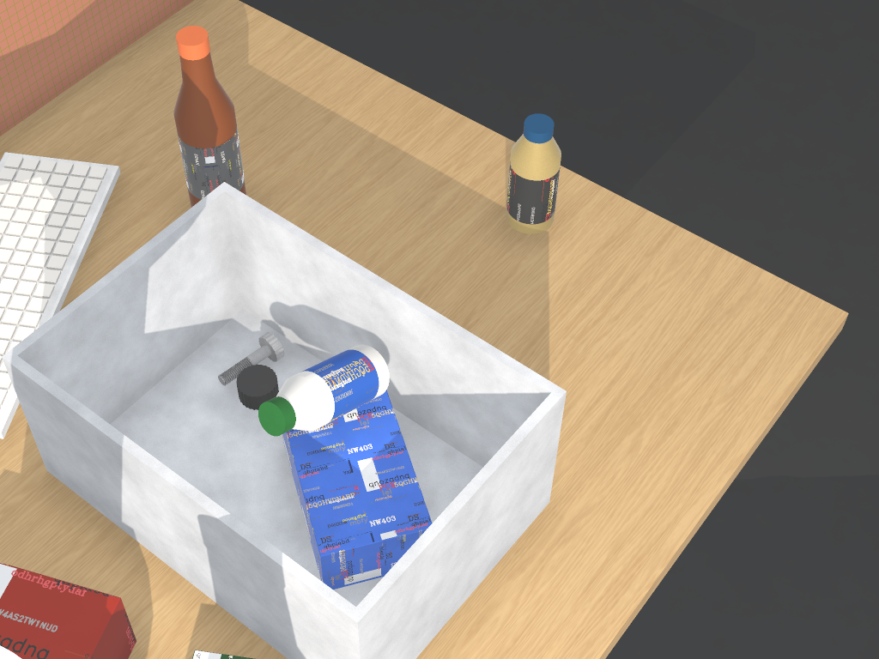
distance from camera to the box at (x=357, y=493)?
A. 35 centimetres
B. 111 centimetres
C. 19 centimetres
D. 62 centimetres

B.

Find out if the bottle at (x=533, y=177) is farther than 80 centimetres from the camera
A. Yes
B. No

A.

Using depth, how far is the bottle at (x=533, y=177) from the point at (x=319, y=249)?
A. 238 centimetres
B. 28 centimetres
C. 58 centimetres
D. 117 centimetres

B.

